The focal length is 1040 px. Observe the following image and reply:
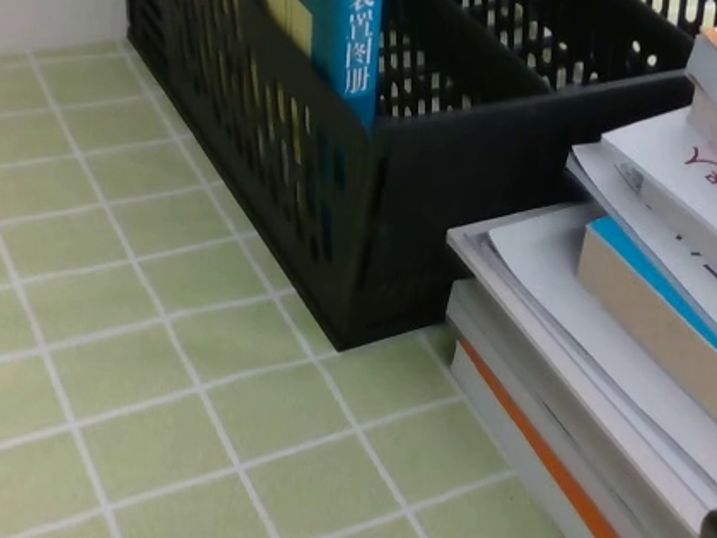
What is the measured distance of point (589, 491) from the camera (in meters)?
0.36

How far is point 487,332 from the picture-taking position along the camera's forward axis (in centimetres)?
39.8

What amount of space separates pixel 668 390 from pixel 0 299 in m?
0.26

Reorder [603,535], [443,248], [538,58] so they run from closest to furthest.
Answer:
[603,535] → [443,248] → [538,58]

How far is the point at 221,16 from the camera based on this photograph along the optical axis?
1.511 feet

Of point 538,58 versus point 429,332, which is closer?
point 429,332

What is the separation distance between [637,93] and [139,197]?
229mm

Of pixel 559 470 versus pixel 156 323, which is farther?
pixel 156 323

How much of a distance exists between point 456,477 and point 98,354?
148 millimetres

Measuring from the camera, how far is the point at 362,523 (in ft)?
1.19

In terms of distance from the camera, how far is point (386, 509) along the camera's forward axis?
0.37 m

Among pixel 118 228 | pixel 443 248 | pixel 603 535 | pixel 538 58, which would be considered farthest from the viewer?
pixel 538 58

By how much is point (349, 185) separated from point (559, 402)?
110 millimetres

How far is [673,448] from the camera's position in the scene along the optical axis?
12.98 inches

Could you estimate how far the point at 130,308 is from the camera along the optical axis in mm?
431

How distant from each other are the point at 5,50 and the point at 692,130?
366mm

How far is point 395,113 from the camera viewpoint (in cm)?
51.1

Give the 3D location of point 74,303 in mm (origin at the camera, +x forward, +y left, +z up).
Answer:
(430, 116, -14)

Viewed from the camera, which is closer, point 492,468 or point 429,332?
point 492,468

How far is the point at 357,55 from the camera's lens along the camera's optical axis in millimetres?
381

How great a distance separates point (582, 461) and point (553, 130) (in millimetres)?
124

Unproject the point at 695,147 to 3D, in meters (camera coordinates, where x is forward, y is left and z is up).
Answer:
(0.378, -0.122, 0.044)

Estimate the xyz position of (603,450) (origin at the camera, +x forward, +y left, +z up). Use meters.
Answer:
(0.347, -0.083, -0.061)
